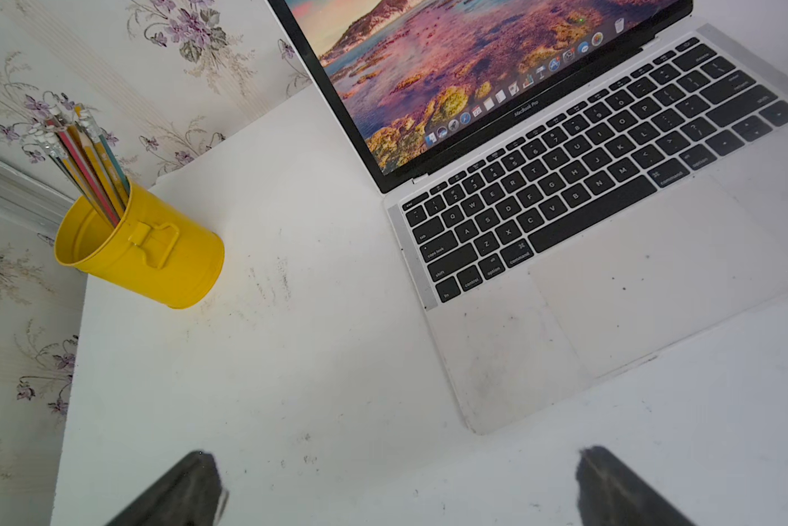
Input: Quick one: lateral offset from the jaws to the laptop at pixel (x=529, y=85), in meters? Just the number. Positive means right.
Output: +0.113
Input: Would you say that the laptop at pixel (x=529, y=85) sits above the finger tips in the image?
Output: yes
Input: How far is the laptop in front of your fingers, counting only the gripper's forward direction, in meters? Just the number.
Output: 0.290
